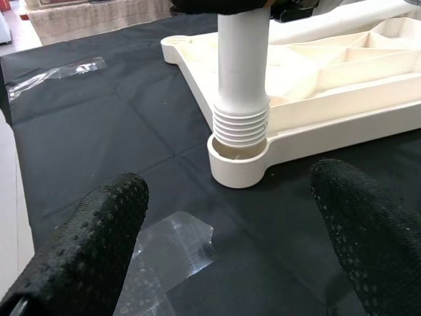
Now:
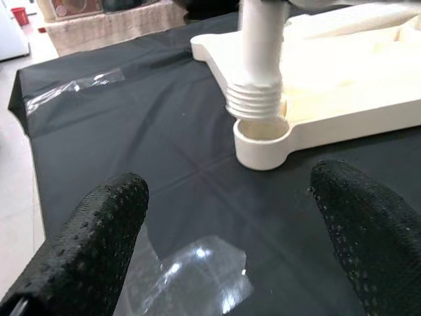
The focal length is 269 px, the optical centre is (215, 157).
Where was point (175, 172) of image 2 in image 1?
[153, 156]
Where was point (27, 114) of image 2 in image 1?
[9, 101]
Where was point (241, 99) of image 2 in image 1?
moved
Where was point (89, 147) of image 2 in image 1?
[72, 133]
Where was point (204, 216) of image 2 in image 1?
[178, 195]
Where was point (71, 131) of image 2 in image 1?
[54, 117]
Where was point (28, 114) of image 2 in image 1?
[10, 101]
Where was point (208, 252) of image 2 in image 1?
[180, 226]
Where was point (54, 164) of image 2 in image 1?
[37, 149]
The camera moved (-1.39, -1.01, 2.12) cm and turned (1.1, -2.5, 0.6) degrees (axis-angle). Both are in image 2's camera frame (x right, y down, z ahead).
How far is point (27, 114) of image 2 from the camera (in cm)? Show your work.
Match in image 1: (9, 101)
Lens distortion: small
Without the rotation = (9, 101) rotated by (-1.1, 2.5, -0.6) degrees = (27, 110)
Parallax in y = 110 − 114 = -4 px, too small to triangulate
Depth by eye ≈ 42.5 cm
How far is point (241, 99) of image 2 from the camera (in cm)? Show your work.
Match in image 1: it moved, so can't triangulate
Depth by eye ≈ 21.9 cm
